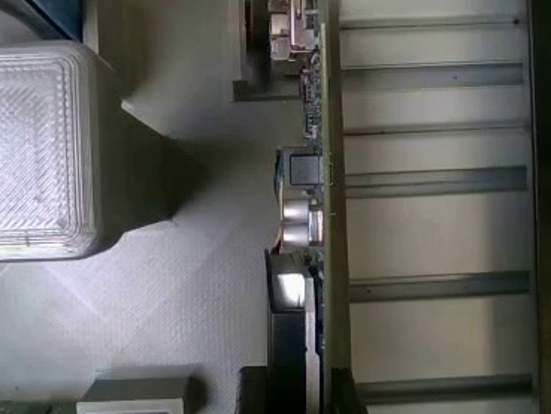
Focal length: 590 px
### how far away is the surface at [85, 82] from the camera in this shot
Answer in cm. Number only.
7.6

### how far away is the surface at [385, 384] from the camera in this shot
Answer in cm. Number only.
22.2

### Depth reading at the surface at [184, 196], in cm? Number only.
21.2

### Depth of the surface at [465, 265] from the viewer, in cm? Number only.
22.2

